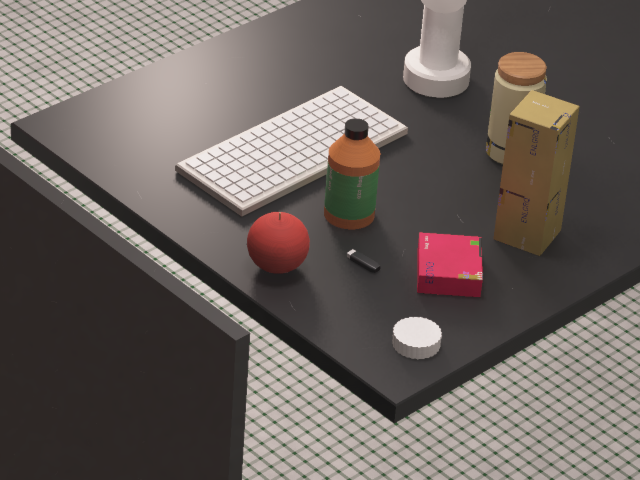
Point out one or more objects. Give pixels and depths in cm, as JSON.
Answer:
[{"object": "cap", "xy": [416, 338], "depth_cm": 293.2}, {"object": "keyboard", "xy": [283, 151], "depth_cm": 323.2}]

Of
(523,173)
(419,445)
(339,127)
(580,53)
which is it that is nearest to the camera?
(523,173)

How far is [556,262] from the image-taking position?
122.11 inches

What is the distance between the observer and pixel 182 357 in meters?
2.65

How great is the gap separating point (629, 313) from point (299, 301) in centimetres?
149.4

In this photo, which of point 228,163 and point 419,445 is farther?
point 419,445

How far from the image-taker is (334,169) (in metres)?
3.09

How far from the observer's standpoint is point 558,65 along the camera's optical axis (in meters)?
3.48

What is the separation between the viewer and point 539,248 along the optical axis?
3.10 m

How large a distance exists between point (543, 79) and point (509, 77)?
0.165 feet

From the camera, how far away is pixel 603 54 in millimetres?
3506

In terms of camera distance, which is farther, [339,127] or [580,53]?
[580,53]

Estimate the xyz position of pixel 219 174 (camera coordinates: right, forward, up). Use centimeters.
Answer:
(-13.0, 318.1, 8.5)

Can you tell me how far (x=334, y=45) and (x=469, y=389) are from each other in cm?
91.3

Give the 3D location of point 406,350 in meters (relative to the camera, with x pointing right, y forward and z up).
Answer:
(0.103, 2.927, -0.132)

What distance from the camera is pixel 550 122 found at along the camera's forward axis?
300.8cm

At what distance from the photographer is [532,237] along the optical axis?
309.9 cm

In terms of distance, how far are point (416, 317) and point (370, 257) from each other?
0.15m
